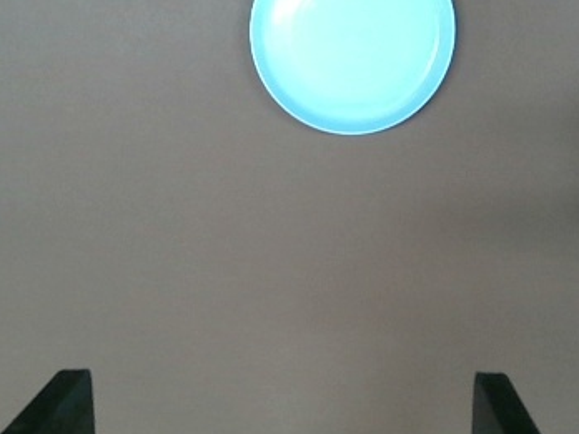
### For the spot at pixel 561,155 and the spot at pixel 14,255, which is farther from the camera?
The spot at pixel 14,255.

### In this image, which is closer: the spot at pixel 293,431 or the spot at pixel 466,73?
The spot at pixel 466,73.

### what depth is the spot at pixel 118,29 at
Approximately 24.2 in.

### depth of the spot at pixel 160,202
Approximately 25.8 in.

